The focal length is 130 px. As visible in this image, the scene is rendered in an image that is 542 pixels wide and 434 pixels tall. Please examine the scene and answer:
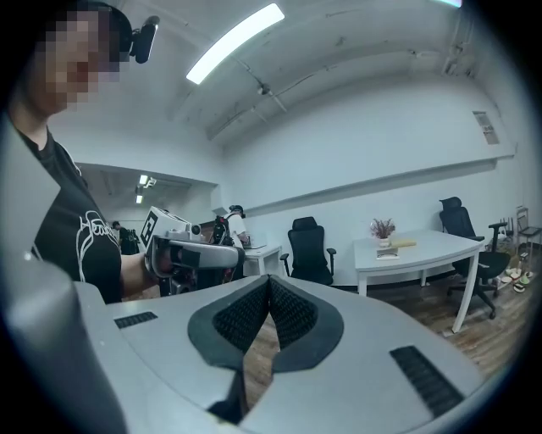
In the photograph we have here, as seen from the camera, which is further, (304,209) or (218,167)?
(218,167)

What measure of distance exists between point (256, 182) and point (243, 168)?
0.477 metres

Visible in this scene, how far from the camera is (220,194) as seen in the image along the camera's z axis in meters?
2.550

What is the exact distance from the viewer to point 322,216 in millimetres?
1769

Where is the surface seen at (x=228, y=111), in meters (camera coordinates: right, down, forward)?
(-0.819, -2.000, 2.003)

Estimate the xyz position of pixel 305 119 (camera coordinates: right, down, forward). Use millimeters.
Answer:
(548, -1507, 1715)

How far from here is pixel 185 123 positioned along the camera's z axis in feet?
6.522

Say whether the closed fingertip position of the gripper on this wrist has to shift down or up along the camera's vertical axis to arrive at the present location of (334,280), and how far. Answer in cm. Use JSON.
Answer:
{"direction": "down", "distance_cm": 91.2}

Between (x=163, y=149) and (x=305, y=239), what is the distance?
108.53 inches

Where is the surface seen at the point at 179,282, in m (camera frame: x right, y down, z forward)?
(-0.139, 0.104, 0.159)

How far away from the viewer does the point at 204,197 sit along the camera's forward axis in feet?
10.936

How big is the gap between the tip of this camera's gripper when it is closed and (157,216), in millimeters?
193

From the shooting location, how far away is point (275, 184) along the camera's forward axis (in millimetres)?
2028

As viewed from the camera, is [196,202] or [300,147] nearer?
[300,147]

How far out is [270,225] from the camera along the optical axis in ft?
7.402

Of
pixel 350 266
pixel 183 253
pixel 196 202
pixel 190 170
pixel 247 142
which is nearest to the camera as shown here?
pixel 183 253

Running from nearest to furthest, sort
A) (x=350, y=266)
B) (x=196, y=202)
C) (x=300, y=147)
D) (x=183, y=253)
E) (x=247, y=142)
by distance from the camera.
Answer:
1. (x=183, y=253)
2. (x=350, y=266)
3. (x=300, y=147)
4. (x=247, y=142)
5. (x=196, y=202)

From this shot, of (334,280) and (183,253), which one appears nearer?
(183,253)

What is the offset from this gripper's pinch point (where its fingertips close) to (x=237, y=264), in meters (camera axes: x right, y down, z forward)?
(-0.033, 0.007, 0.038)

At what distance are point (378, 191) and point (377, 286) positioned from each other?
1.314 meters

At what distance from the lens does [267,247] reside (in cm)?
210.7

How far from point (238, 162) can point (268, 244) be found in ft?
5.785

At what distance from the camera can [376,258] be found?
73.2 centimetres

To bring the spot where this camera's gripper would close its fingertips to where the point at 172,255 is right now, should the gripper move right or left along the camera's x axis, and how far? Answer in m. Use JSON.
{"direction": "left", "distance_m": 0.141}

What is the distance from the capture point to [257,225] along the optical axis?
241.0 cm

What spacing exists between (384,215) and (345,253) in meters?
0.723

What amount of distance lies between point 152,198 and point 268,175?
5053mm
